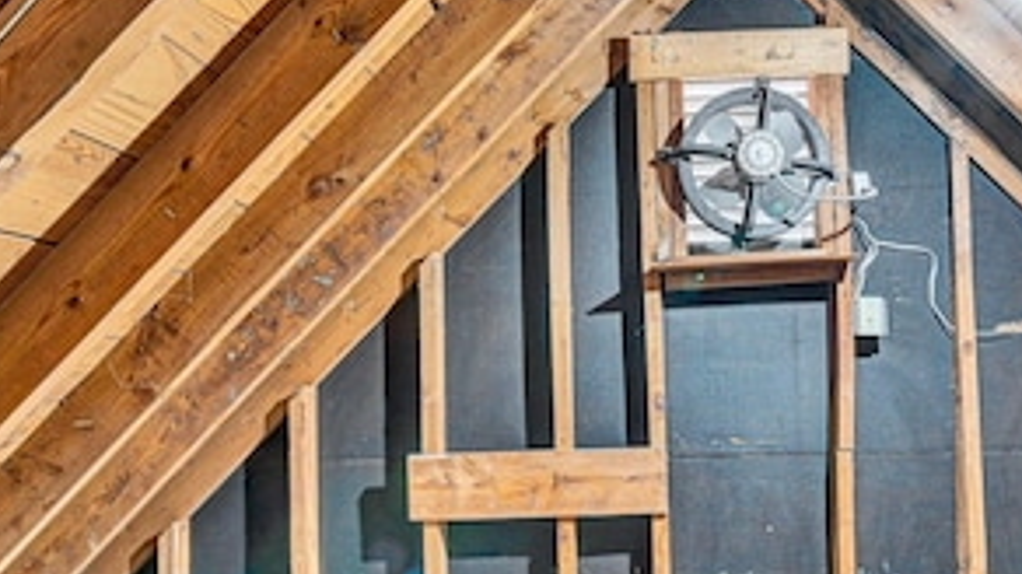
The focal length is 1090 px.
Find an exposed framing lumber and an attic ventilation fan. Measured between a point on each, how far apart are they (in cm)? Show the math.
Exposed framing lumber: at (243, 330), depth ≈ 222.0 cm
Attic ventilation fan: at (750, 169), depth ≈ 232.4 cm
Gap across the image ≈ 110.1 cm
Depth gap = 232.4 - 222.0 = 10.4 cm
Straight-line distance = √(gap across the image² + depth gap²) = √(110.1² + 10.4²) = 110.6 cm
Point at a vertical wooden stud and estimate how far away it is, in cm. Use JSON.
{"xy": [841, 404], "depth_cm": 248.9}
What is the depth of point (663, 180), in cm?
246.9
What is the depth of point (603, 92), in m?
2.537
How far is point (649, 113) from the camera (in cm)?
247.0
